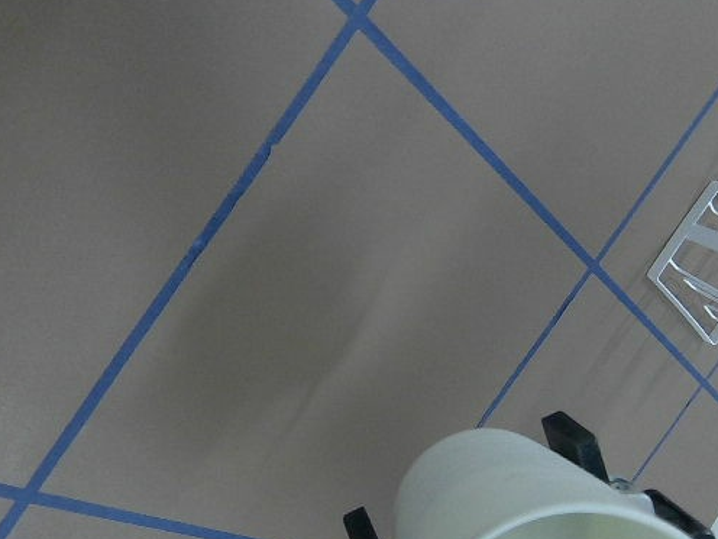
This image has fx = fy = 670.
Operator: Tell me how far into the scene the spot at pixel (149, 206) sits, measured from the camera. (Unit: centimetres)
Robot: around 42.4 cm
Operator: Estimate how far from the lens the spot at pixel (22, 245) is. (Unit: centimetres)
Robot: around 39.1 cm
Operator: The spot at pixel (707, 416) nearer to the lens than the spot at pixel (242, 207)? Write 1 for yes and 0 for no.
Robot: 0
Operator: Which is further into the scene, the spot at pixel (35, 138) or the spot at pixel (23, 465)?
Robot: the spot at pixel (23, 465)
